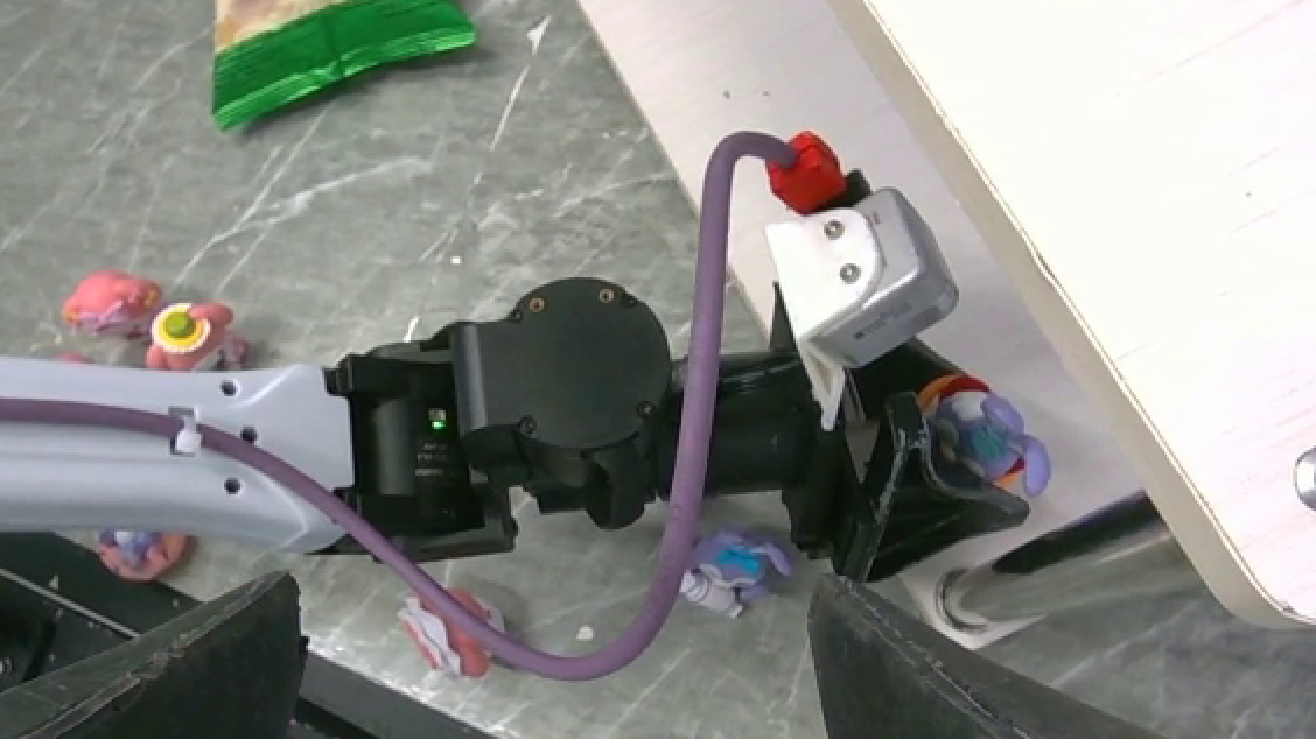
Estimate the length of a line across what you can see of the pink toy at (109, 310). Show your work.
Actual size ≈ 3.9 cm
Edge pixels: (104, 334), (119, 273)
Apparent size = √((119 - 104)² + (334 - 273)²) = 63 px
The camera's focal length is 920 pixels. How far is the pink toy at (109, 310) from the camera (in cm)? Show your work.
Depth = focal length · actual size / apparent size = 920 · 3.9 / 63 = 57.0 cm
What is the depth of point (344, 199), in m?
0.599
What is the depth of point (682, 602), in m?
0.507
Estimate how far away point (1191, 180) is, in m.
0.157
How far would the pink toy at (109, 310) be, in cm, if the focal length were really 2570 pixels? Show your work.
Depth = focal length · actual size / apparent size = 2570 · 3.9 / 63 = 159.1 cm
